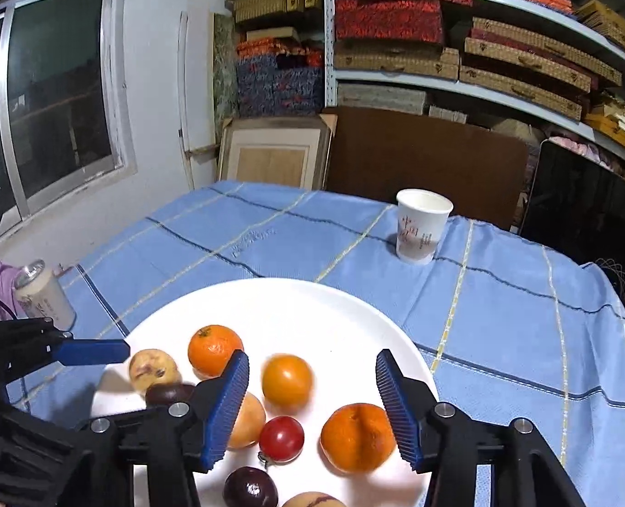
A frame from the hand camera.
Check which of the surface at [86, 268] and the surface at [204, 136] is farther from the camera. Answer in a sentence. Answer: My answer is the surface at [204, 136].
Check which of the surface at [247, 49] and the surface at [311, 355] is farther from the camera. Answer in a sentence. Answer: My answer is the surface at [247, 49].
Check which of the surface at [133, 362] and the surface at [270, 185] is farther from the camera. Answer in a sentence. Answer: My answer is the surface at [270, 185].
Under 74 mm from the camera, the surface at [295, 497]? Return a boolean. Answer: False
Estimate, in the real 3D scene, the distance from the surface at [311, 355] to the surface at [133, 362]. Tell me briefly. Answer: roughly 149 mm
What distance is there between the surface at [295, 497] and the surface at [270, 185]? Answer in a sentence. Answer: I get 570 mm.
